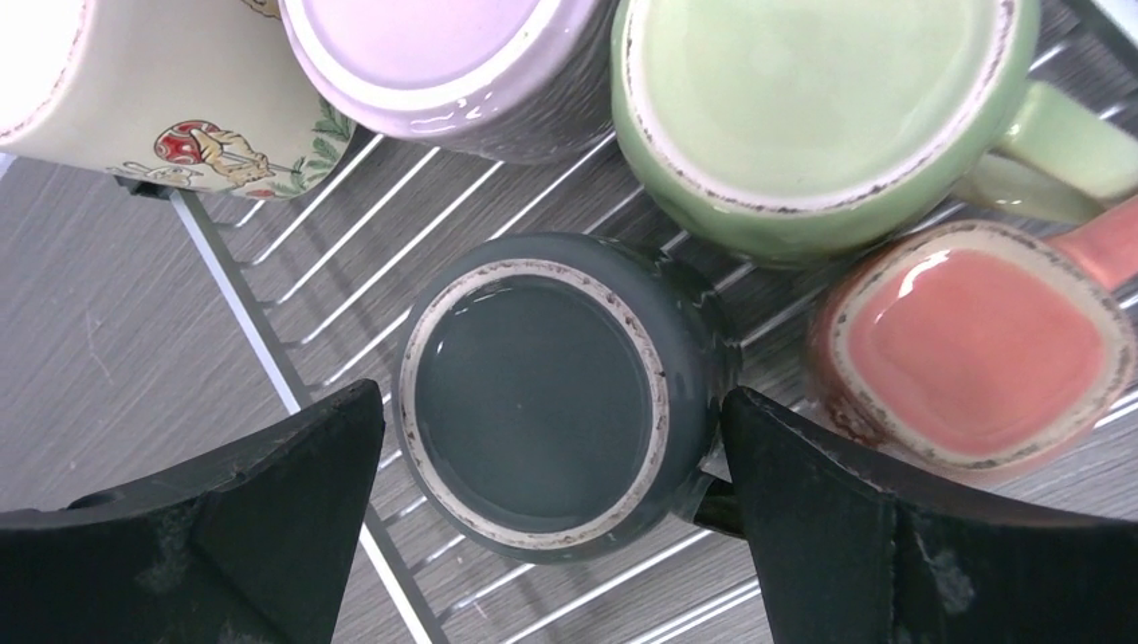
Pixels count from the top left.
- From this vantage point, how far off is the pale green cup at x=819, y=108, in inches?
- About 4.3 inches.
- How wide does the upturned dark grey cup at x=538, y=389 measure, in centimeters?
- Looks like 7.6 centimeters.
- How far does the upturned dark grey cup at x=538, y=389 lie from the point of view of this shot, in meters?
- Approximately 0.129 meters.
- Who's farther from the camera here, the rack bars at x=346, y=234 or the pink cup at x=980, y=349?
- It would be the rack bars.
